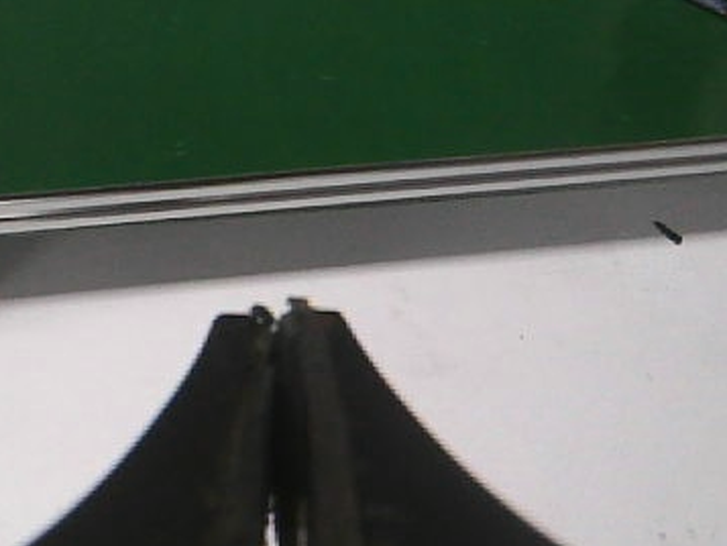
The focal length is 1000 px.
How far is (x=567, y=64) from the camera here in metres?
0.362

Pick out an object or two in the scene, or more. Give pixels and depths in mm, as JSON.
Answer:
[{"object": "white worktop", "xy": [640, 416], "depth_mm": 383}]

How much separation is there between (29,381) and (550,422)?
0.186 meters

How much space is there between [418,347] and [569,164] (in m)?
0.088

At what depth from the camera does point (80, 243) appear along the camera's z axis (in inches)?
14.75

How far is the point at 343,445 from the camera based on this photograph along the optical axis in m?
0.087

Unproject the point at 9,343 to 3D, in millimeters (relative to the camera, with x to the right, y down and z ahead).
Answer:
(-126, 25, 353)

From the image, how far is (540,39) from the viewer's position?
366 millimetres

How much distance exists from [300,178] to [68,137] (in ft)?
0.252

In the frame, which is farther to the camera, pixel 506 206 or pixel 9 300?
pixel 506 206

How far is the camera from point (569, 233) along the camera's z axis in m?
0.414

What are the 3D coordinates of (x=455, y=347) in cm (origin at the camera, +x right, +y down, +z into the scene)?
(3.4, 2.7, 38.4)

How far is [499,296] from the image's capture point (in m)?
0.396

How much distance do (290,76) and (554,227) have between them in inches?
5.33

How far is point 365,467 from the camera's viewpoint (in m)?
0.084

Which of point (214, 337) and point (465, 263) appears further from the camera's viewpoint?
point (465, 263)

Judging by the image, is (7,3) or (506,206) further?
(506,206)

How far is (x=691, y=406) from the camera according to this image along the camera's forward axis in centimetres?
38.9
